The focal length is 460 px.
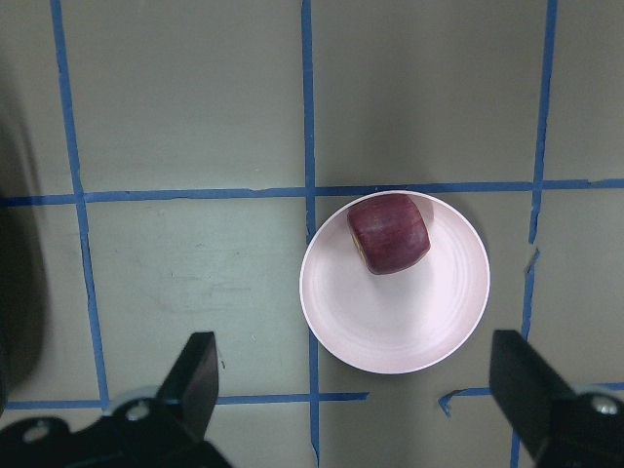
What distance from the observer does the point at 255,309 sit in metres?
0.501

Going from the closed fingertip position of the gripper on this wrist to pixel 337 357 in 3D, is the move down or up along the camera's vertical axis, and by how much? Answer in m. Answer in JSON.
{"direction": "down", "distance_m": 0.103}

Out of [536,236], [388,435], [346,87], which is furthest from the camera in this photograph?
[388,435]

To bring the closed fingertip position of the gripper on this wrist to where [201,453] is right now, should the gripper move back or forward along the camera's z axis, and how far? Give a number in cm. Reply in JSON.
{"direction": "back", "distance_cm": 8.1}

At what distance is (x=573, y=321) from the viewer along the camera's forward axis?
514 millimetres

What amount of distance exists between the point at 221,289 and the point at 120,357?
14.1 cm

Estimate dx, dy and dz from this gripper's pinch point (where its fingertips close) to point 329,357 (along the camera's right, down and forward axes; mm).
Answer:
(-1, 103, 356)

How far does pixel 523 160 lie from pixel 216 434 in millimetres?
459

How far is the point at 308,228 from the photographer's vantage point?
48.4 cm

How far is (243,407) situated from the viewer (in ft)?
1.725

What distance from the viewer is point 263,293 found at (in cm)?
49.8

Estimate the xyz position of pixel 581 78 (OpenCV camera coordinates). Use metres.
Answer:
(0.265, -0.156, 0.460)

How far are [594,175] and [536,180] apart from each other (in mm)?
62

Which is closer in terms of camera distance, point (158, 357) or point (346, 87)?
point (346, 87)

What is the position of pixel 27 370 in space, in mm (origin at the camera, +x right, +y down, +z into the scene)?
(-327, 154, 508)

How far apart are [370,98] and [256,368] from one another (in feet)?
1.042

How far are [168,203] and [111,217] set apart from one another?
61 millimetres

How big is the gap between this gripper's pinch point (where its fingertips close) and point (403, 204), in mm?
275

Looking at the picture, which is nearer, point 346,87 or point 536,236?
point 346,87

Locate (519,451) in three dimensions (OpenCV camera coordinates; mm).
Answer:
(240, 265, 548)

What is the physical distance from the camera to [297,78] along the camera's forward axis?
45.3 centimetres

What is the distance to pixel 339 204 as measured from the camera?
480 mm

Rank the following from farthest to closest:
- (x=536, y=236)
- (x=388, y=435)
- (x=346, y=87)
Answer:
(x=388, y=435) > (x=536, y=236) > (x=346, y=87)

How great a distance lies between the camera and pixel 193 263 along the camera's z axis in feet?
1.602

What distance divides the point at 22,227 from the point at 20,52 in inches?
6.88

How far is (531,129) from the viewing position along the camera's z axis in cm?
46.9
